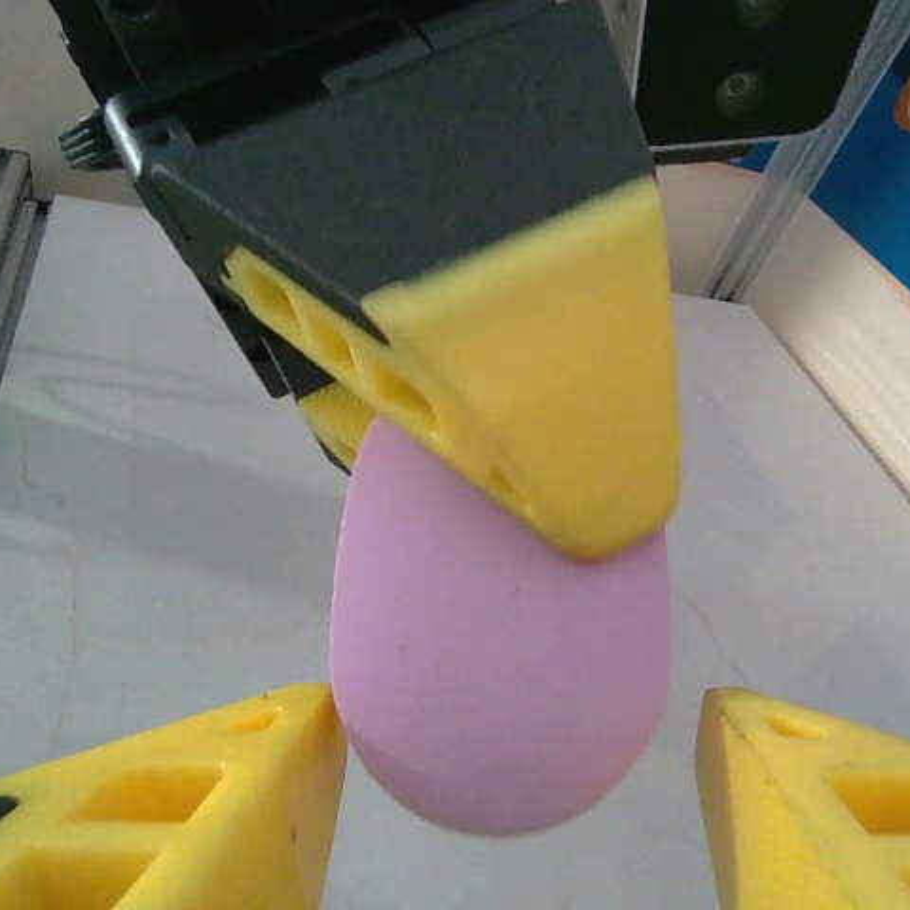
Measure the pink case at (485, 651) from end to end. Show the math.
Actual span: about 3.9 cm
Endpoints: (334, 591), (659, 720)
Apparent span = sqrt((659 - 334)^2 + (720 - 591)^2) = 350 px
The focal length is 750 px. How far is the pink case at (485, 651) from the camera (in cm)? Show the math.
Depth = focal length * actual span / apparent span = 750 * 3.9 / 350 = 8.4 cm
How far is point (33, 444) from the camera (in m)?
0.407
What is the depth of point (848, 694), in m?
0.473
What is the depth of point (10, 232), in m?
0.536
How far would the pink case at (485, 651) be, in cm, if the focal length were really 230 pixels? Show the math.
Depth = focal length * actual span / apparent span = 230 * 3.9 / 350 = 2.6 cm
